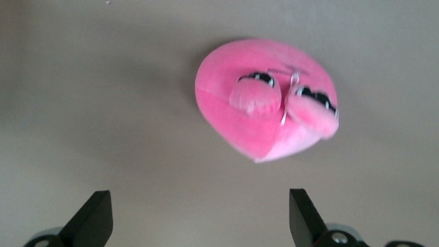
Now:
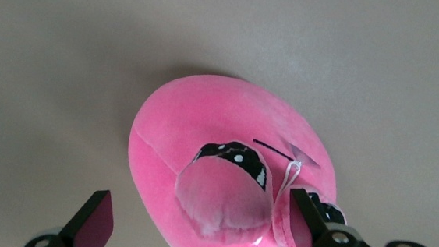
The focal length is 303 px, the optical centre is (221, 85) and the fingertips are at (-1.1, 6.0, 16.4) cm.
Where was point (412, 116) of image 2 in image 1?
[386, 28]
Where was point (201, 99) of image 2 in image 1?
[231, 56]
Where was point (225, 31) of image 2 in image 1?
[235, 10]
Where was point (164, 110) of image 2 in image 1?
[212, 69]
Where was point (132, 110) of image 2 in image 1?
[191, 80]
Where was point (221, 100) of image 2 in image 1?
[242, 53]
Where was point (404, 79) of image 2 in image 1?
[372, 3]
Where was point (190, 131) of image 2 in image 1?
[229, 75]
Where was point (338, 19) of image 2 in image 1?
out of view
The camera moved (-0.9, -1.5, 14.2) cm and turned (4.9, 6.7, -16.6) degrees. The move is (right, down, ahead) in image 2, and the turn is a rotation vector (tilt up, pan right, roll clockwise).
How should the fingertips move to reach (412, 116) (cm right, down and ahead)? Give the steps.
In image 1: (386, 28)
Lens distortion: small
Corrected for the turn = (386, 28) rotated by (-4.9, -6.7, 16.6) degrees = (347, 98)
Disparity in x = 347 - 412 = -65 px
Pixels from centre = 347 - 221 = 126 px
Depth = (focal length · move right - pixels from centre · move ahead) / disparity = (303 · (-0.9) - 126 · 14.2) / (-65) = (-272.7 - 1789.2) / (-65) = -2061.9 / (-65) = 31.7 cm
Right of the camera ≈ 20.2 cm
Down from the camera ≈ 3.3 cm
Offset = (right, down, depth) - fingertips = (20.2, 3.3, 31.7) - (-1.1, 6.0, 16.4) = (21.3, -2.7, 15.3) cm
Would the fingertips close on that exact spot? no
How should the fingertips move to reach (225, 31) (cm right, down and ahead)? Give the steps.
In image 1: (235, 10)
Lens distortion: small
Corrected for the turn = (235, 10) rotated by (-4.9, -6.7, 16.6) degrees = (217, 39)
Disparity in x = 217 - 225 = -8 px, too small to triangulate
Depth by eye ≈ 30.9 cm
Right of the camera = (x - centre x) · depth / focal length = (225 - 221) · 30.9 / 303 = 0.4 cm
Down from the camera = (y - centre y) · depth / focal length = (31 - 85) · 30.9 / 303 = -5.5 cm
Offset = (right, down, depth) - fingertips = (0.4, -5.5, 30.9) - (-1.1, 6.0, 16.4) = (1.5, -11.5, 14.5) cm
Would the fingertips close on that exact spot? no
